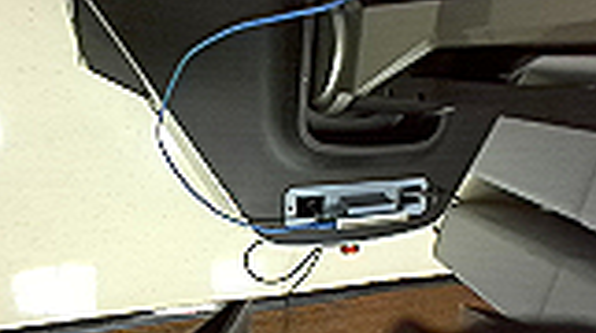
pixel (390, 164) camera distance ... 0.471 m
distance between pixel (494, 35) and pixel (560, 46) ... 0.035 m
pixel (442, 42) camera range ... 0.238 m
